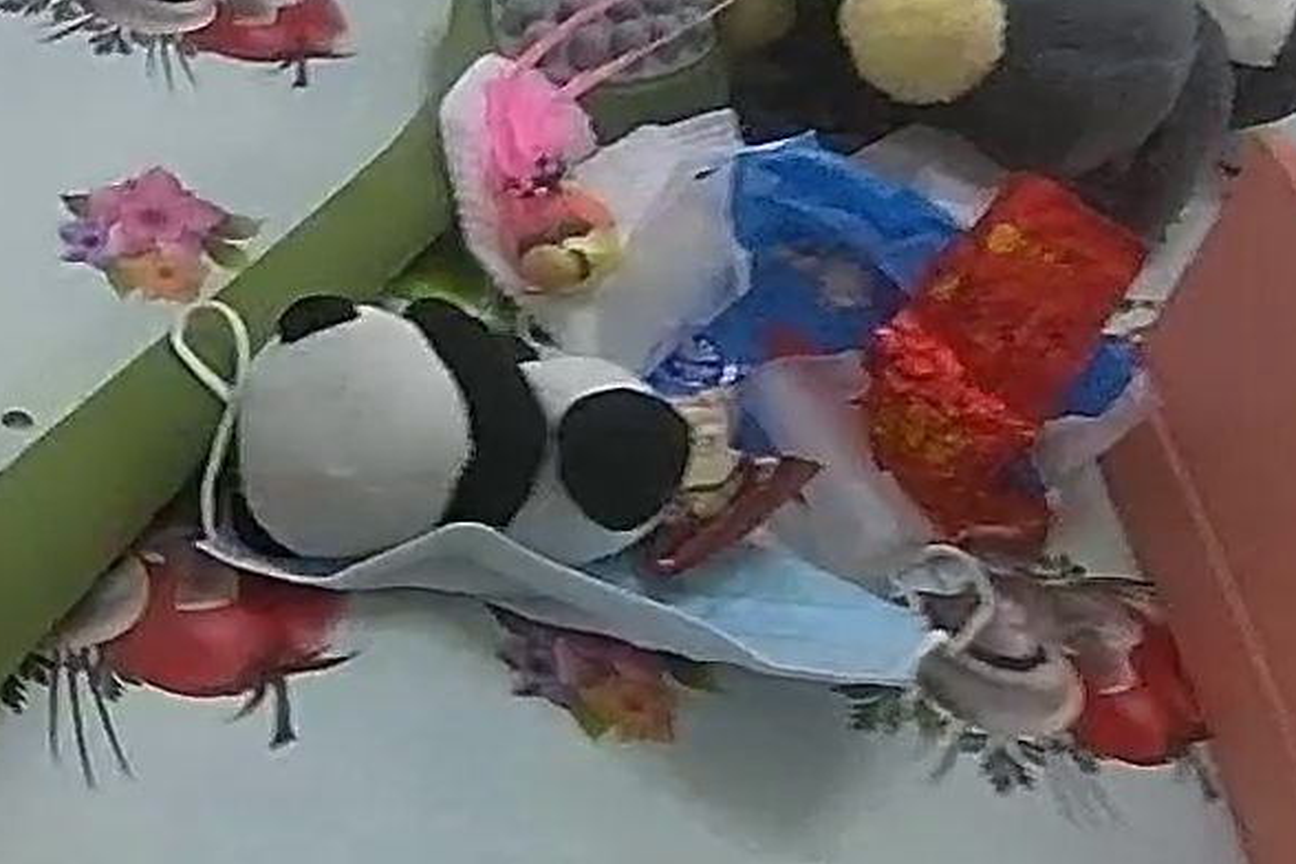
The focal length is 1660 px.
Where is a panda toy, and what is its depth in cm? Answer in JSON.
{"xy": [382, 428], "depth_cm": 37.7}
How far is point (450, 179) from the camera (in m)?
0.479
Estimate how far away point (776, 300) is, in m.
0.481
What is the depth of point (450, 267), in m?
0.493
